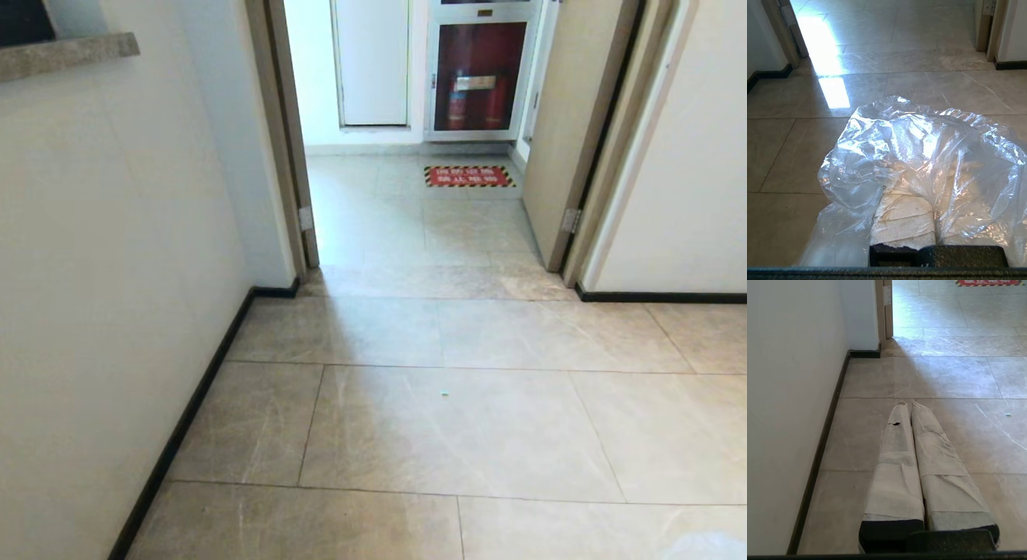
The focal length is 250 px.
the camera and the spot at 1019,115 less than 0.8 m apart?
No.

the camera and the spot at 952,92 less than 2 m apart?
Yes.

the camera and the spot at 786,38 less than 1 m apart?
No.

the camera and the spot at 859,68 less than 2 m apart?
Yes.

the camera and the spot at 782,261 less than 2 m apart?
Yes.

